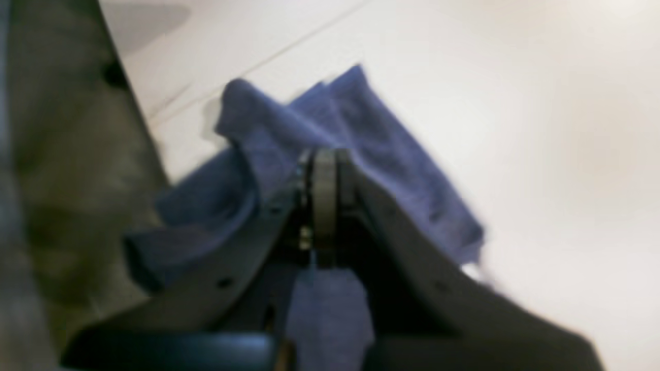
How far is the spot at pixel (630, 314) from where the picture was taken? (in centimetres)
It's roughly 20.2 centimetres from the lens.

whether the spot at pixel (225, 274) is farther from the viewer than the spot at pixel (592, 48)
True or false?
False

What's the distance from my viewpoint to the spot at pixel (535, 77)? (in centimetres)
Around 22.1 centimetres.

